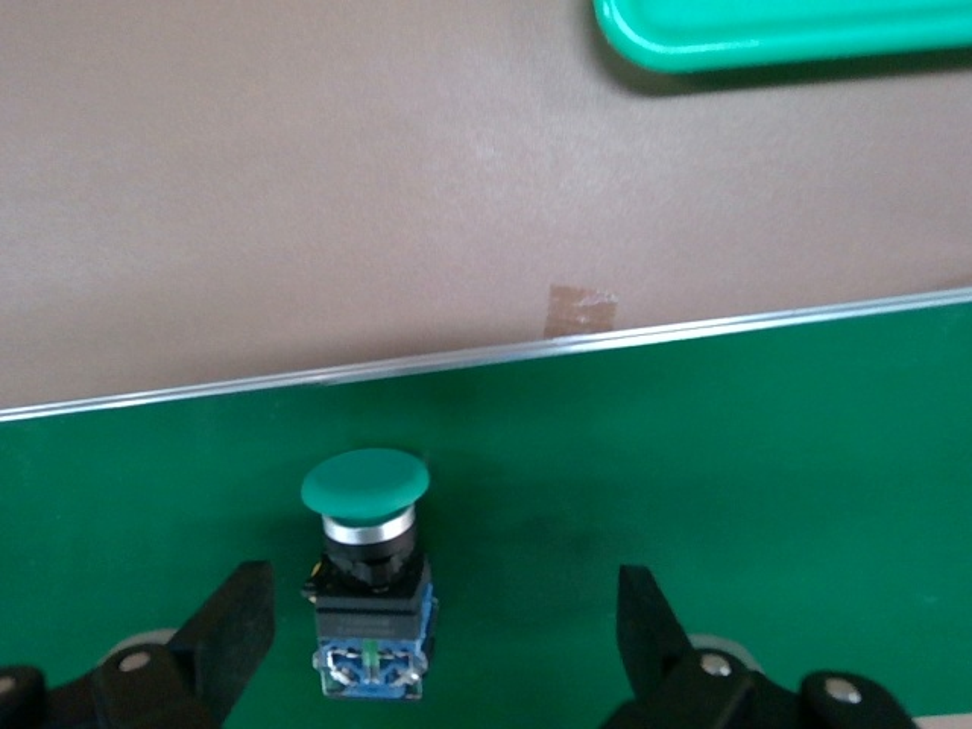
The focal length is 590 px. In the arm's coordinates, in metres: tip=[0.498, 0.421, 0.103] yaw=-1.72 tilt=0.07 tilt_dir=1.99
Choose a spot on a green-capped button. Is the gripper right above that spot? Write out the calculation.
Green-capped button: at (368, 576)
Going straight down, the gripper lands at: (463, 524)
Gap right in the picture ~ -0.027 m
Gap up in the picture ~ -0.006 m
Picture right, in the arm's axes = (cos(yaw), sin(yaw)) = (cos(-1.72), sin(-1.72)) = (-0.149, -0.989)
Picture up, in the arm's axes = (-sin(yaw), cos(yaw)) = (0.989, -0.149)
Move = gap right * picture right + gap up * picture up = -0.027 * (-0.149, -0.989) + (-0.006) * (0.989, -0.149) = (-0.002, 0.028) m
New position = tip + move = (0.498, 0.421) + (-0.002, 0.028) = (0.496, 0.449) m
Distance to move = sqrt((-0.002)**2 + 0.028**2) = 0.028 m
Lined up (within 0.02 m)? 0.028 >= 0.02, so no
